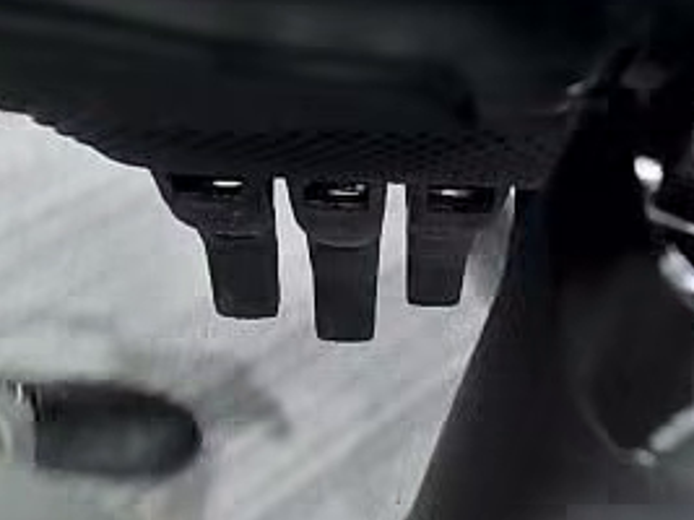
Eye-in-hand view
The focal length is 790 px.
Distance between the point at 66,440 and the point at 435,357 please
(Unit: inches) ~11.9 inches
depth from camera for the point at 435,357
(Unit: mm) ~691 millimetres
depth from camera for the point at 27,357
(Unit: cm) ~58.7 centimetres
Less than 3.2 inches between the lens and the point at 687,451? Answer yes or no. Yes
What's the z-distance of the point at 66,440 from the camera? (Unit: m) ~0.560 metres
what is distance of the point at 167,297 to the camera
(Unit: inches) ~24.6 inches
